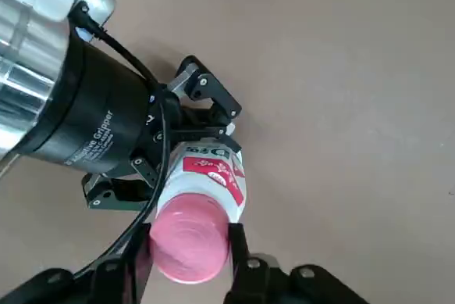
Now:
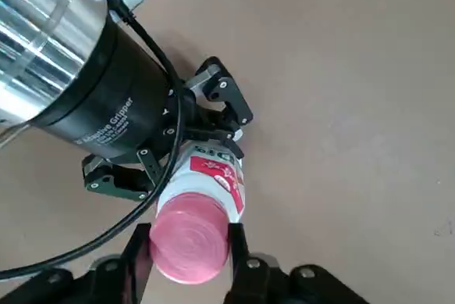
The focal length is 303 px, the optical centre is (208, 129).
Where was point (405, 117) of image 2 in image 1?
[396, 82]
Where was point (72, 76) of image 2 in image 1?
[44, 98]
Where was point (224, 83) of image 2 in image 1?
[204, 80]
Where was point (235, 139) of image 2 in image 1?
[228, 133]
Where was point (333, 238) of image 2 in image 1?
[347, 216]
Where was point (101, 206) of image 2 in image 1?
[111, 223]
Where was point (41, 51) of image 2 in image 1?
[8, 79]
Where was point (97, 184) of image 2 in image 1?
[98, 201]
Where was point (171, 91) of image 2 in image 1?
[152, 97]
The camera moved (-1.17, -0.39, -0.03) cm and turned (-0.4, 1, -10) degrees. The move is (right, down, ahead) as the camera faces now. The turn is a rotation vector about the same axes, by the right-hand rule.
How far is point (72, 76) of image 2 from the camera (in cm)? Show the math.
Match in image 1: (44, 98)
Lens distortion: small
With the camera's turn undone = (44, 98) rotated by (0.4, -1, 10) degrees = (45, 67)
Disparity in x = 45 - 72 = -27 px
Pixels from centre = 45 - 208 = -163 px
Depth = (focal length × move right - pixels from centre × move ahead) / disparity = (303 × (-1.17) - (-163) × (-0.03)) / (-27) = (-354.51 - 4.89) / (-27) = -359.4 / (-27) = 13.3 cm
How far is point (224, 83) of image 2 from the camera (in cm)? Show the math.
Match in image 1: (204, 80)
Lens distortion: small
With the camera's turn undone = (204, 80) rotated by (0.4, -1, 10) degrees = (207, 77)
Disparity in x = 207 - 224 = -17 px
Pixels from centre = 207 - 208 = -1 px
Depth = (focal length × move right - pixels from centre × move ahead) / disparity = (303 × (-1.17) - (-1) × (-0.03)) / (-17) = (-354.51 - 0.03) / (-17) = -354.54 / (-17) = 20.9 cm
